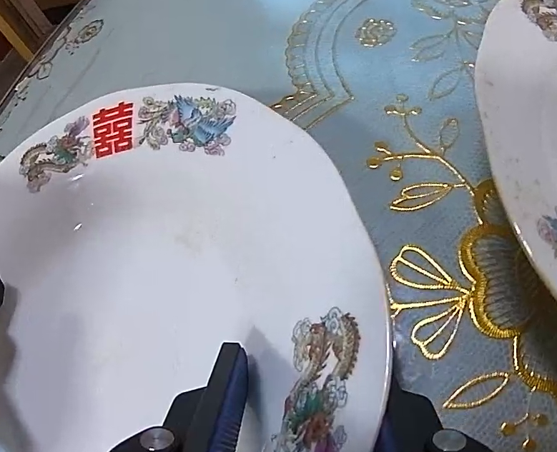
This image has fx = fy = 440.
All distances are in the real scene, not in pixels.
### how far away is point column 159, row 420 from point column 8, row 406
Estimated: 2.9 inches.

### At what distance from the camera does point column 8, row 406 appear?
Estimated at 5.8 inches.

### Tell me the distance from the viewpoint to point column 45, row 419.
That's 5.7 inches.

### For this photo, is point column 277, row 256 or point column 387, row 121 closer to the camera?
That's point column 277, row 256.

### Work out how far point column 277, row 256 is from point column 387, row 121.
It comes to 3.2 inches.

### Could you work out the distance between point column 250, row 289 and point column 45, row 419?
About 4.1 inches.

### How far away does point column 159, row 420 sit from the point where this was shot?
Looks like 5.3 inches.

